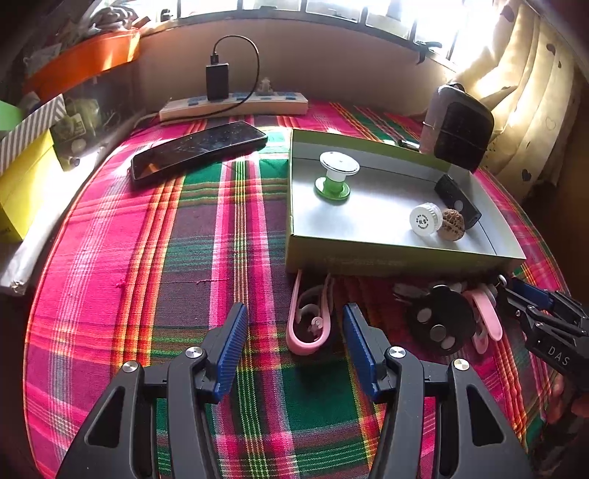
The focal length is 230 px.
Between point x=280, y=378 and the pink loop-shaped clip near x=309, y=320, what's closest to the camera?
point x=280, y=378
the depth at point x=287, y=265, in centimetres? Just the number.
13.6
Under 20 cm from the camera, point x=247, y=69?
No
